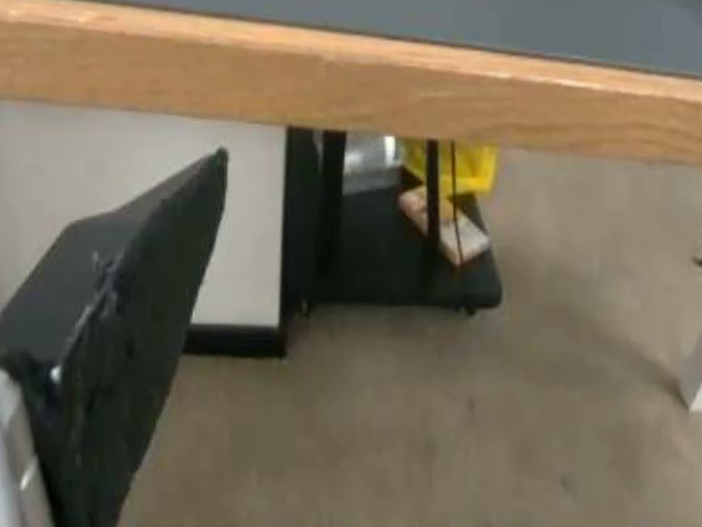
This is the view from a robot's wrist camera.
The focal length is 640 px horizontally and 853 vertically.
nearest to cam (the point at [195, 210]|the point at [429, 72]): the point at [195, 210]
the point at [237, 17]/the point at [654, 263] farther from lens: the point at [654, 263]
depth of the point at [170, 238]: 0.108 metres
range to the point at [377, 393]: 1.184 metres
the point at [377, 393] ↔ the point at [195, 210] distance: 1.086 metres
depth reading for the point at [124, 359]: 0.095 metres
